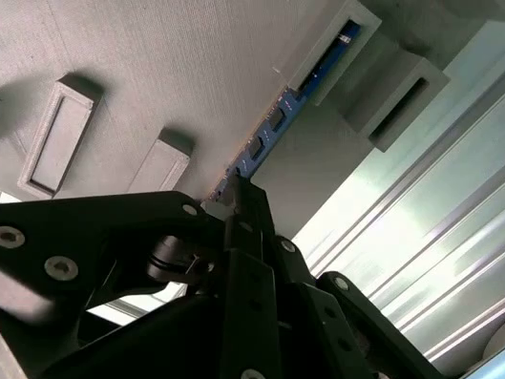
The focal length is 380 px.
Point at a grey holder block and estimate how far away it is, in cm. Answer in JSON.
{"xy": [74, 99], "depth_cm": 15.8}
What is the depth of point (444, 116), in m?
0.177
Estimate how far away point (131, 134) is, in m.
0.177
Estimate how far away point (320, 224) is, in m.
0.209
